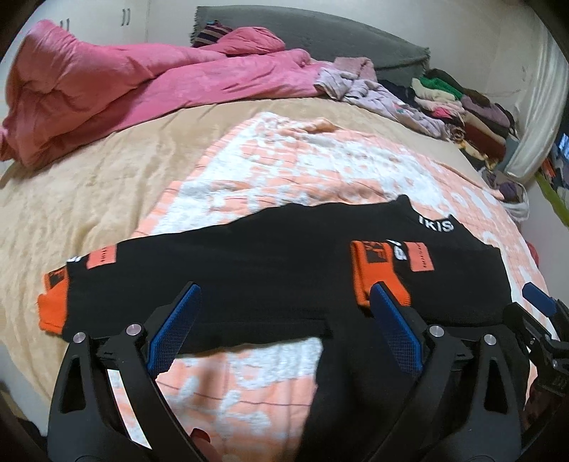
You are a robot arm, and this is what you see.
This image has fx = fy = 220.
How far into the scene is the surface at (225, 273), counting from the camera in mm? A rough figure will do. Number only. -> 199
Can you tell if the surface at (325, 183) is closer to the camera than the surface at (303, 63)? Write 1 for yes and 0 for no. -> 1
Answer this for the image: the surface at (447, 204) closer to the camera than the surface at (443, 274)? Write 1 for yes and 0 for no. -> 0
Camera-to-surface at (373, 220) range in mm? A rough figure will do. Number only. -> 279
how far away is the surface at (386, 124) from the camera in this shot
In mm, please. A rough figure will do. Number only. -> 708
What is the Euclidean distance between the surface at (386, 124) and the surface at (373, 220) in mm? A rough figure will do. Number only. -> 636
